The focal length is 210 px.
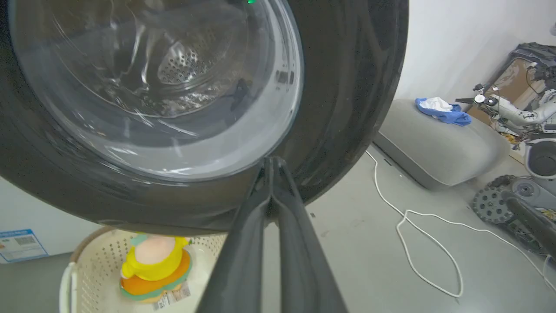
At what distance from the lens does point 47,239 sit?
15.30 inches
